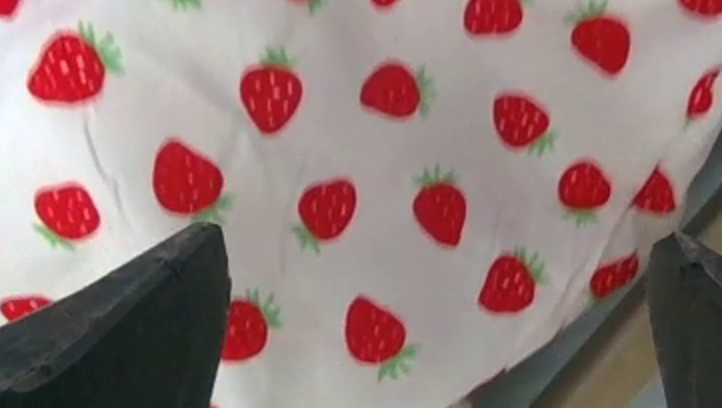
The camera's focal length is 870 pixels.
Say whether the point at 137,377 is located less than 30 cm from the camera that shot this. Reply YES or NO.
YES

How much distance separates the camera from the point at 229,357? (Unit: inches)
8.6 in

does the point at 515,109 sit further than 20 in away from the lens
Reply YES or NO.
NO

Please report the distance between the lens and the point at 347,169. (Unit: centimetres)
22.6 cm

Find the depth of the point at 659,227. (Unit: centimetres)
24.5 cm

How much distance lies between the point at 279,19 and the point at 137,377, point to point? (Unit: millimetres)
123 mm

